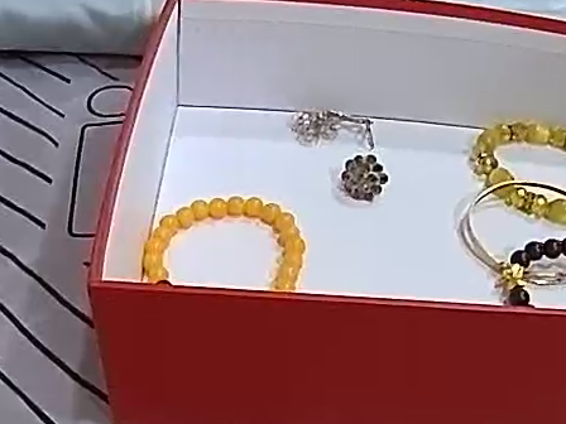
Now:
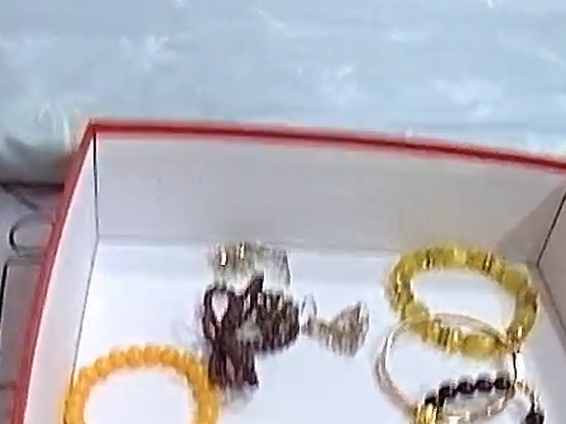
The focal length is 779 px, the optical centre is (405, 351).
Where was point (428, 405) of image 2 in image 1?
[514, 263]
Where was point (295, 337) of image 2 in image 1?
[378, 192]
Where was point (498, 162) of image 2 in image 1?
out of view
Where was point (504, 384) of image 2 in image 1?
out of view
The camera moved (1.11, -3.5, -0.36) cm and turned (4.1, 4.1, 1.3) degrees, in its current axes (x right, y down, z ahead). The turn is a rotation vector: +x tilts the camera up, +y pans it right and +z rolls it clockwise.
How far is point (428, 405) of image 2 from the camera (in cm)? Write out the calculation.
In image 1: (514, 263)
Lens distortion: small
Without the rotation = (514, 263) rotated by (-4.1, -4.1, -1.3) degrees = (456, 318)
Shift in y = 318 - 405 = -87 px
Pixels from centre = 318 - 351 = -33 px
Depth = (focal length · move down - pixels from centre · move ahead) / shift = (779 · (-3.5) - (-33) · (-0.36)) / (-87) = (-2726.5 - 11.88) / (-87) = -2738.38 / (-87) = 31.5 cm
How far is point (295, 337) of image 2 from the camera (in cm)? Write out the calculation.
In image 1: (378, 192)
Lens distortion: small
Without the rotation = (378, 192) rotated by (-4.1, -4.1, -1.3) degrees = (320, 250)
Shift in y = 250 - 337 = -87 px
Pixels from centre = 250 - 351 = -101 px
Depth = (focal length · move down - pixels from centre · move ahead) / shift = (779 · (-3.5) - (-101) · (-0.36)) / (-87) = (-2726.5 - 36.36) / (-87) = -2762.86 / (-87) = 31.8 cm
